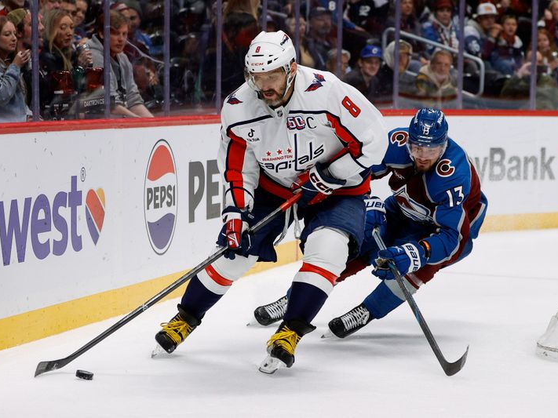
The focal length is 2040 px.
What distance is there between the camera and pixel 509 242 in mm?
13741

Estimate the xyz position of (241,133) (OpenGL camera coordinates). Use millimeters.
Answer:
(-133, 265, -7184)

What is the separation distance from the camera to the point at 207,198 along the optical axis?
411 inches

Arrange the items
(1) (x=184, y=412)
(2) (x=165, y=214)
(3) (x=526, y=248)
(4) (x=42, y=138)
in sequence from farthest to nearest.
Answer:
(3) (x=526, y=248) → (2) (x=165, y=214) → (4) (x=42, y=138) → (1) (x=184, y=412)

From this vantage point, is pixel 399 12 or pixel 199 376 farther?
pixel 399 12

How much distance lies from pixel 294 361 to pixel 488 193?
7634 millimetres

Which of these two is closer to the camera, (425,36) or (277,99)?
(277,99)

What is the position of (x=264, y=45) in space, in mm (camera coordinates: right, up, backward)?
(-49, 540, -6742)

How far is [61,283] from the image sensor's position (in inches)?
325

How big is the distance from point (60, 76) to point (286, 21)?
375 cm

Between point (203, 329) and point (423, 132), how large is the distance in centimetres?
147

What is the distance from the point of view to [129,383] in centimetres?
667

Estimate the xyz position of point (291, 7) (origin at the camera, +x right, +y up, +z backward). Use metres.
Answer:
(0.08, 1.24, -12.54)

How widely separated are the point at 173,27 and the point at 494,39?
17.9 ft

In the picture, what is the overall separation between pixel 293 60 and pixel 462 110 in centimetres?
757

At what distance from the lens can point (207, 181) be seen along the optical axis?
1041 centimetres

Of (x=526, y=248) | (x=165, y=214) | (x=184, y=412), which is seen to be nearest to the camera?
(x=184, y=412)

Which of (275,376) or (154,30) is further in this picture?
(154,30)

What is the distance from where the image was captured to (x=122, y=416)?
5930 mm

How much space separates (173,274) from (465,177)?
8.13 ft

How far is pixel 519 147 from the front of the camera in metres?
14.9

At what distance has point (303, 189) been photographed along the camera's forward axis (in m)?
7.31

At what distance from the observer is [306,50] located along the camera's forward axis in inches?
505
